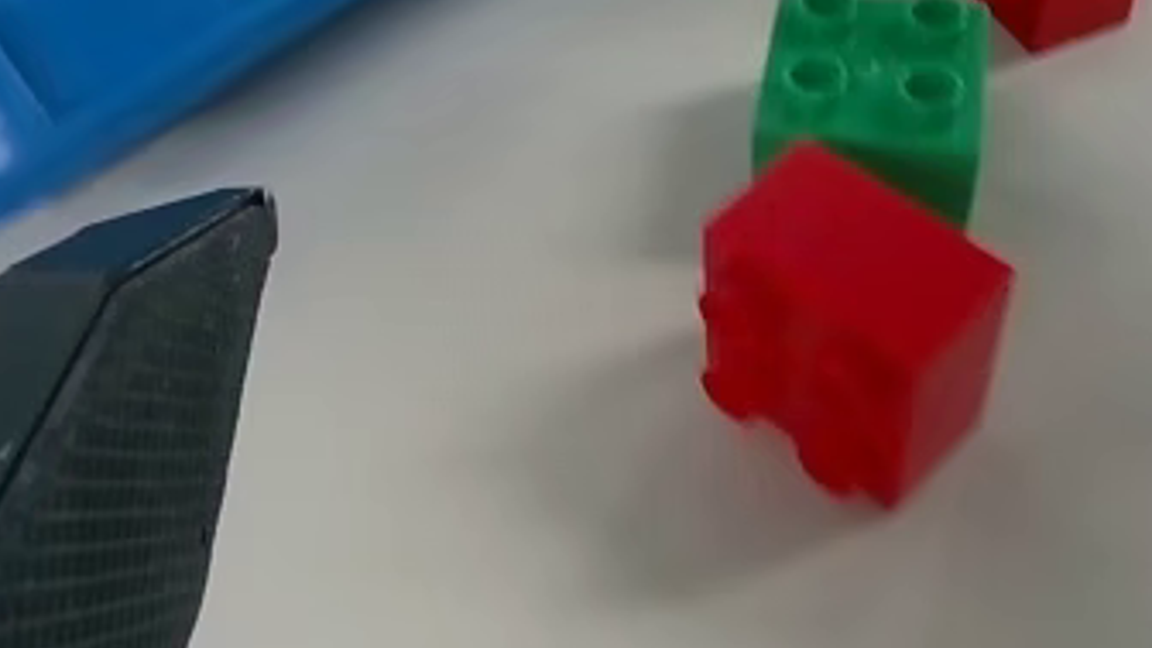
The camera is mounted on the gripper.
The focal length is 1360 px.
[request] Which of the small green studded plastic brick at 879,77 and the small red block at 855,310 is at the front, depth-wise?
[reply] small red block
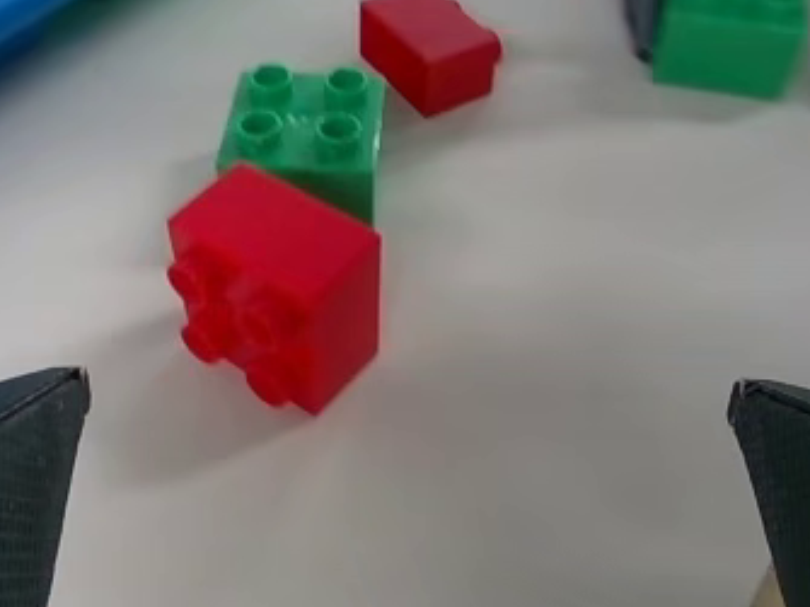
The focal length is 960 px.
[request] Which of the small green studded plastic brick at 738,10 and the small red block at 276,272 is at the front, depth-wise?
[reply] small red block
